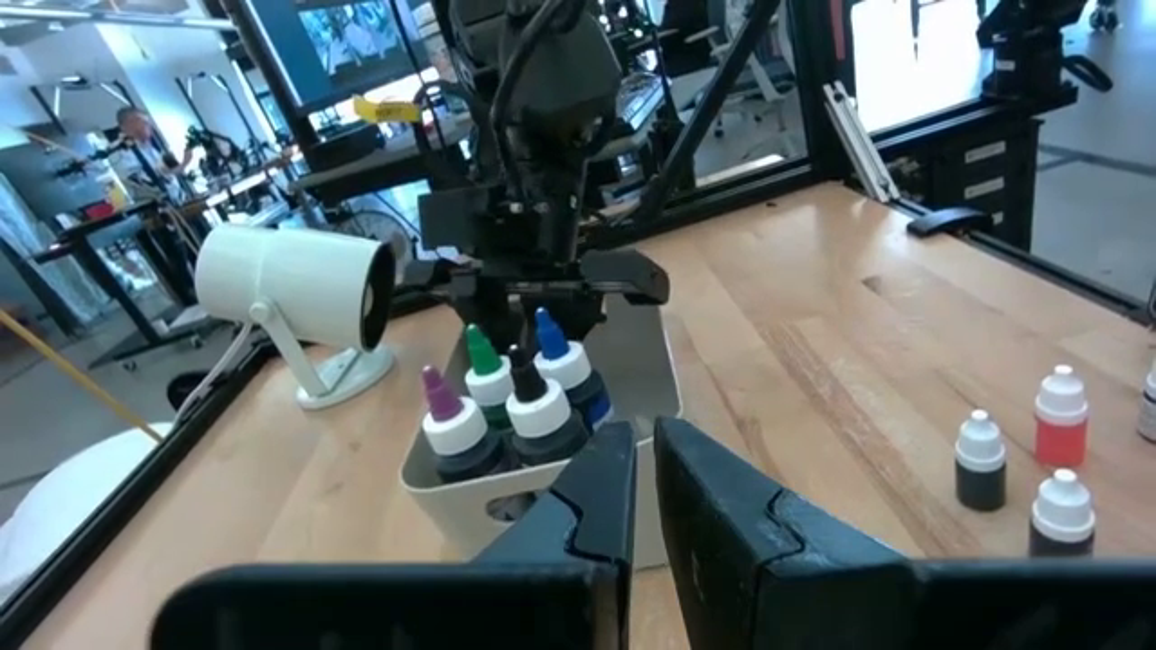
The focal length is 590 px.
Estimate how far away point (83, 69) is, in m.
3.71
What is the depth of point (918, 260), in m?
0.46
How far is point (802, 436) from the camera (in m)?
0.34
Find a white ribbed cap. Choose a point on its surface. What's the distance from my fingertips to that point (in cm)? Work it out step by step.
Where the fingertips would meet: pixel (636, 433), depth ≈ 11.0 cm
White ribbed cap: pixel (1061, 508), depth ≈ 20.6 cm
Ahead = object depth − fingertip depth = 20.6 − 11.0 = 9.6 cm
Right of the fingertips ≈ 16.1 cm
Down from the fingertips ≈ 4.4 cm
Straight-line distance = √(ahead² + right² + down²) = √(9.6² + 16.1² + 4.4²) = 19.3 cm
